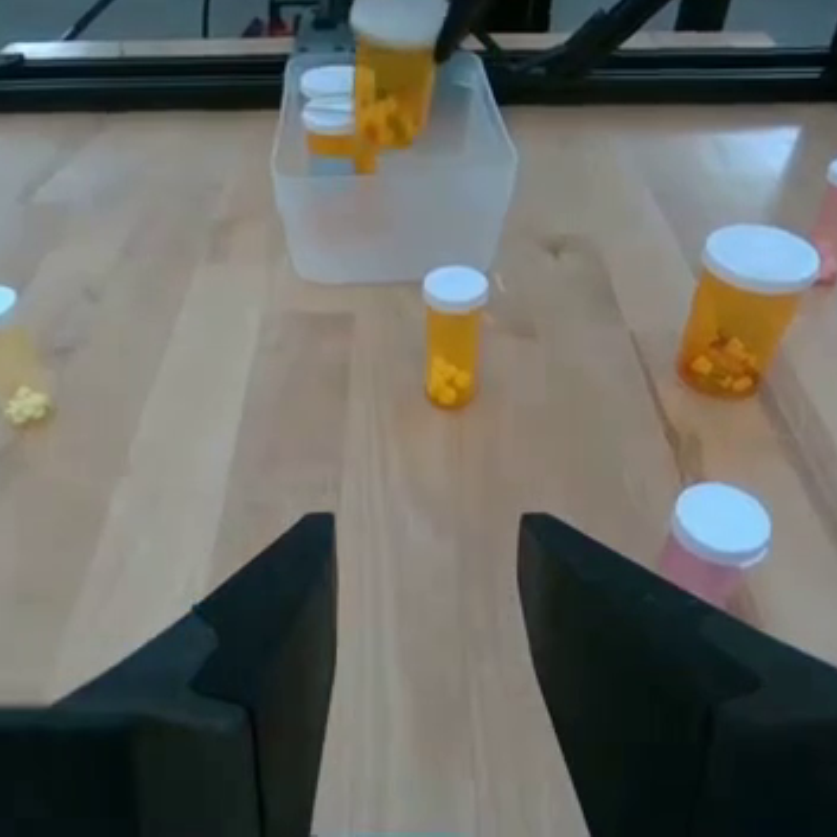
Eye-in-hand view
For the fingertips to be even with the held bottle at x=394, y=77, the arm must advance 0.30 m.
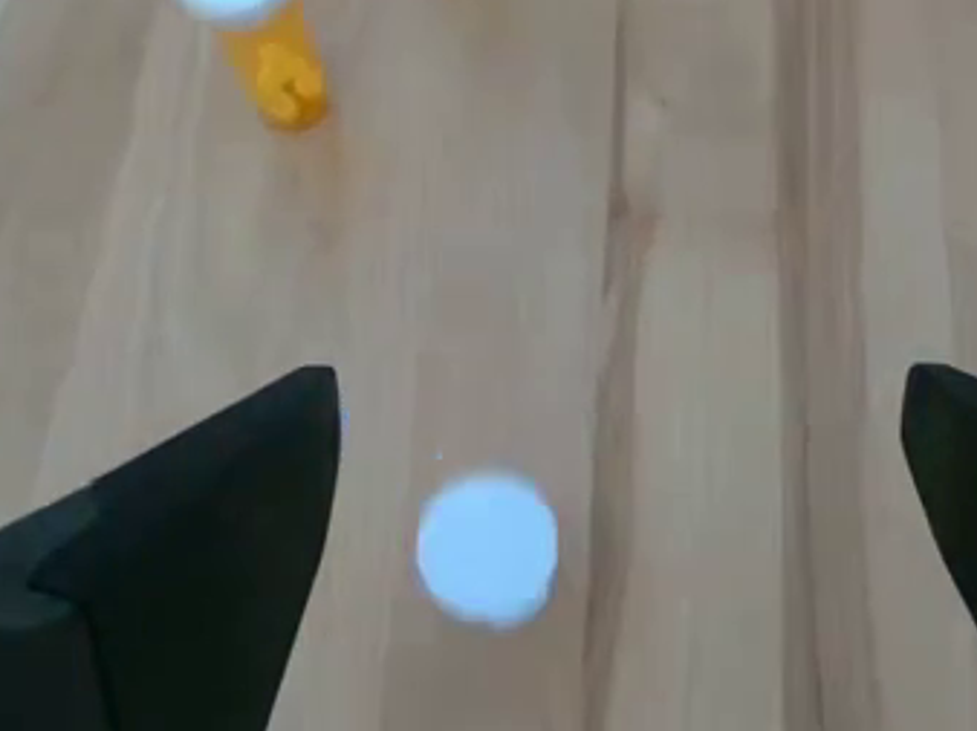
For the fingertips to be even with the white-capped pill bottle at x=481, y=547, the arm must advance 0.04 m.
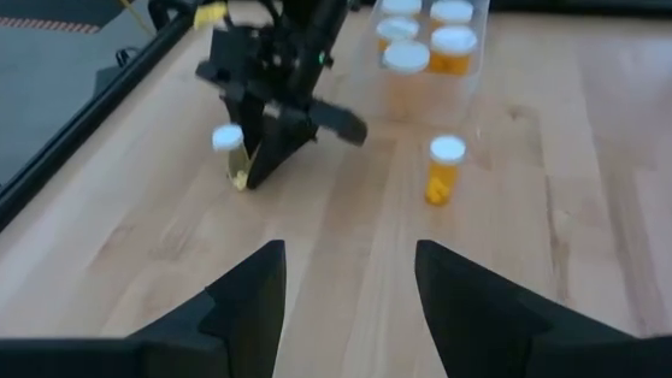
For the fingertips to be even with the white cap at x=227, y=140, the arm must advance 0.23 m.
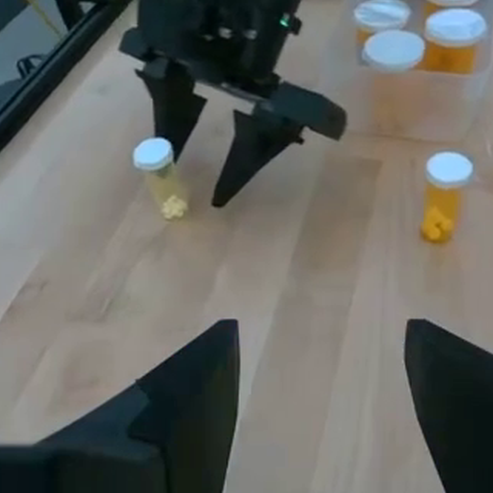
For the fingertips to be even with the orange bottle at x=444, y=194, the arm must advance 0.20 m.
